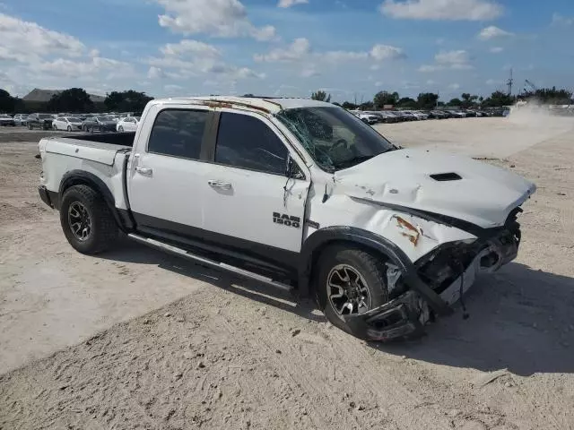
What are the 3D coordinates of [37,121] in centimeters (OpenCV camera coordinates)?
(-2474, -928, 4875)

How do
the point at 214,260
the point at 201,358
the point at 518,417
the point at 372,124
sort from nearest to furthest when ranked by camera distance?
the point at 518,417 < the point at 201,358 < the point at 214,260 < the point at 372,124

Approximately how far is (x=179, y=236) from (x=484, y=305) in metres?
3.06

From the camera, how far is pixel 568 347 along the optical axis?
12.8 ft

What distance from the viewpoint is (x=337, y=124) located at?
4773 mm

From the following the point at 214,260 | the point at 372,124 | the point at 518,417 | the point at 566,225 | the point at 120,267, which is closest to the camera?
the point at 518,417

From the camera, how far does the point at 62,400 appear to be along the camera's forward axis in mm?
3244

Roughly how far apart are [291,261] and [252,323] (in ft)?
2.15

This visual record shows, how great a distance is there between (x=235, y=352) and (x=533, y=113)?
60.0 metres

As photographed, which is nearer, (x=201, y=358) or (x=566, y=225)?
(x=201, y=358)

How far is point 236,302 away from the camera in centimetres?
471

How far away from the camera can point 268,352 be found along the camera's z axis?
3844 mm

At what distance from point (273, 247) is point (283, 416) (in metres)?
1.52

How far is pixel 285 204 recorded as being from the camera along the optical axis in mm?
4117

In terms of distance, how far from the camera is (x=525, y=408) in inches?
125

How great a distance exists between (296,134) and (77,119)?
42304mm

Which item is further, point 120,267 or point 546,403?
point 120,267

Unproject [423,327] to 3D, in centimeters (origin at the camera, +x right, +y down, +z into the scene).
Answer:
(102, 84, 368)

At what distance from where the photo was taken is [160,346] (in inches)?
154

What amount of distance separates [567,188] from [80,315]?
33.4 feet

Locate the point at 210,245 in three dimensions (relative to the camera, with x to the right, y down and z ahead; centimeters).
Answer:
(-75, 29, 480)

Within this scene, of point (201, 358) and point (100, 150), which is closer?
point (201, 358)

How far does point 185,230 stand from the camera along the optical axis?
4.97m
